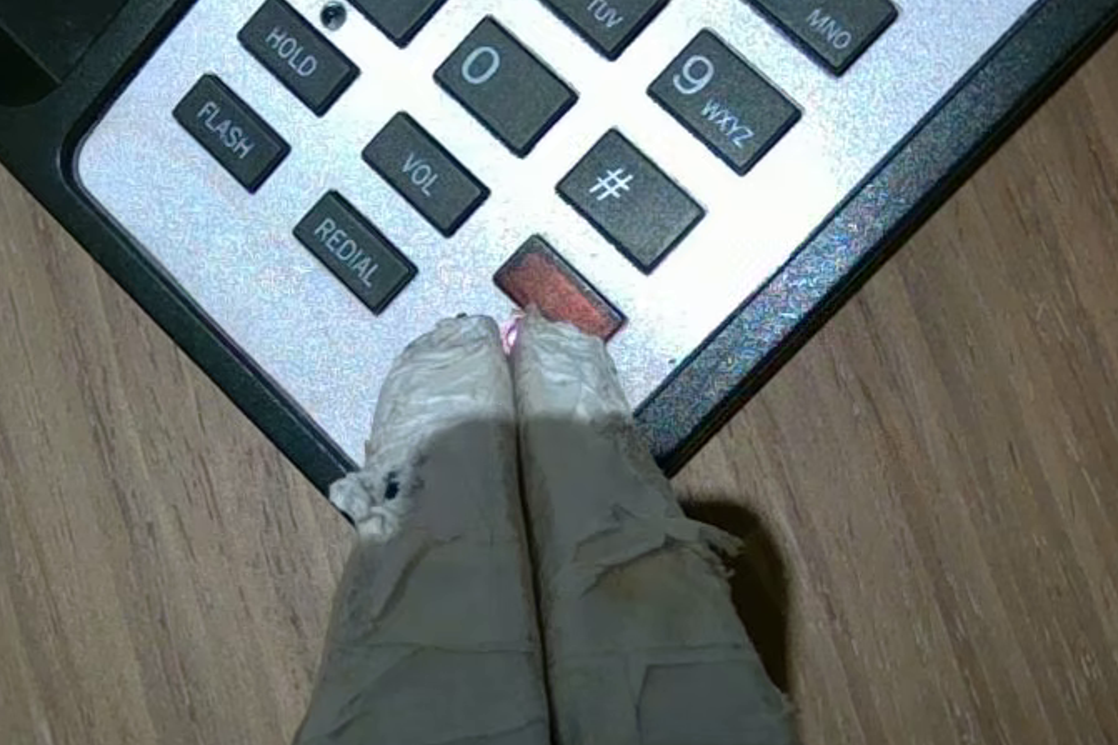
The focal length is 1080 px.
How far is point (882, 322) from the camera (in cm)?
15.8
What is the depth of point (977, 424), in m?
0.16
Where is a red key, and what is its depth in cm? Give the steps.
Position in the image: (563, 289)
Edge pixels: (511, 254), (598, 337)
Apparent span = √((598 - 511)² + (337 - 254)²) = 120 px
Actual span ≈ 1.4 cm
Depth = focal length × actual span / apparent span = 1080 × 1.4 / 120 = 12.6 cm
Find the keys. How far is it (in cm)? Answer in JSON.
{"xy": [567, 2], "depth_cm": 12.5}
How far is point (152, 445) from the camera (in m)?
0.17
